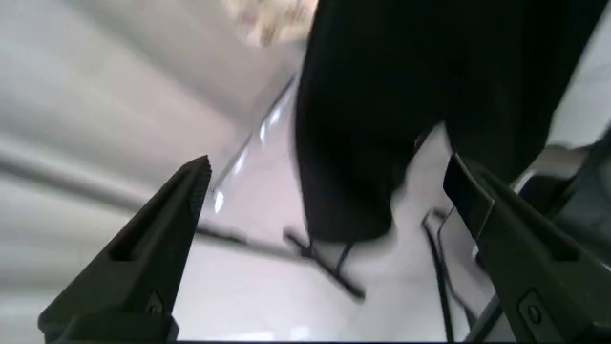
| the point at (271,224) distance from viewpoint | 1.35 meters |
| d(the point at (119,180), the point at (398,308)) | 1.13 meters |
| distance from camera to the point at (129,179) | 1.23 meters |
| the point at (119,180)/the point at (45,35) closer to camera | the point at (45,35) |
